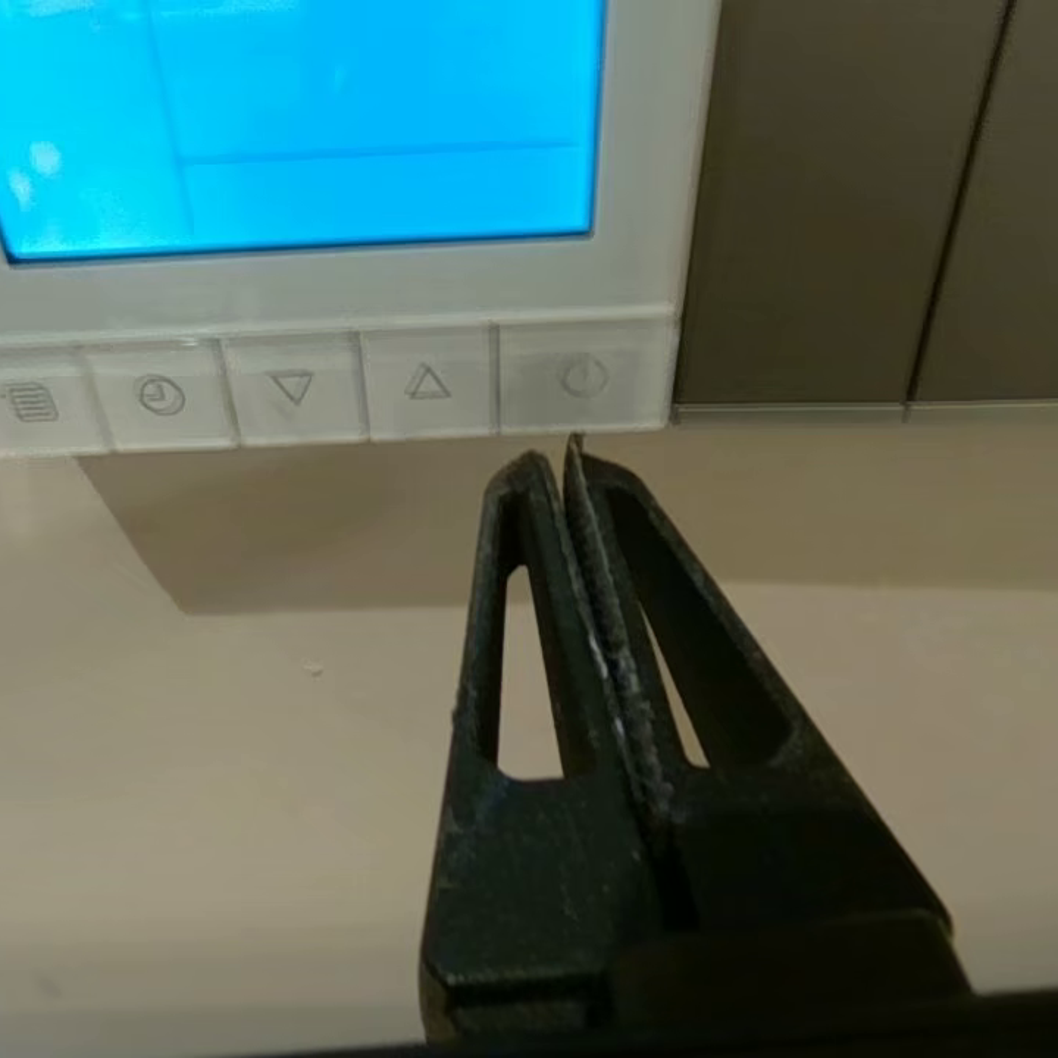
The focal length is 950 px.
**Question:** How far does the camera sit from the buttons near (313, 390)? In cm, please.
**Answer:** 11.1 centimetres

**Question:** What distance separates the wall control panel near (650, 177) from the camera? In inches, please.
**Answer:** 3.8 inches

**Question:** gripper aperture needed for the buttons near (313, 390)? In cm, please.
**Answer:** 1.6 centimetres

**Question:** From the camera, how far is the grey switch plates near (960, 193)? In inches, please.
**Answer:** 3.9 inches

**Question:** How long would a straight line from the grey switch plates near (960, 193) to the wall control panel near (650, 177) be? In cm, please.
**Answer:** 3.3 centimetres

